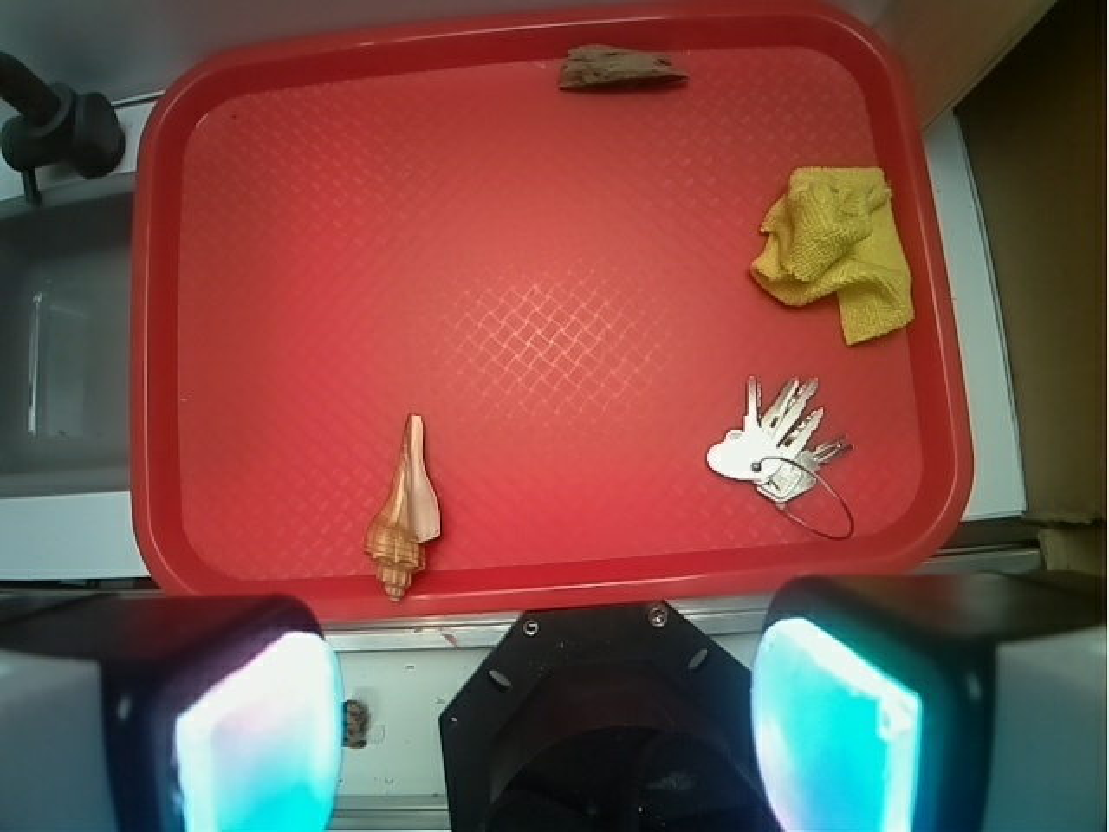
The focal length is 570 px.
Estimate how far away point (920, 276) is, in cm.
28.6
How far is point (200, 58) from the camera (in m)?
0.316
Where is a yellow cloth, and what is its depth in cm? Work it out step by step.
Location: (834, 241)
Edge pixels: (759, 256), (903, 256)
Size in pixels = 903 − 759 = 144 px
Physical size ≈ 7.2 cm
Distance = focal length × physical size / size in pixels = 570 × 7.2 / 144 = 28.5 cm
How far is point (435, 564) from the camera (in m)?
0.295
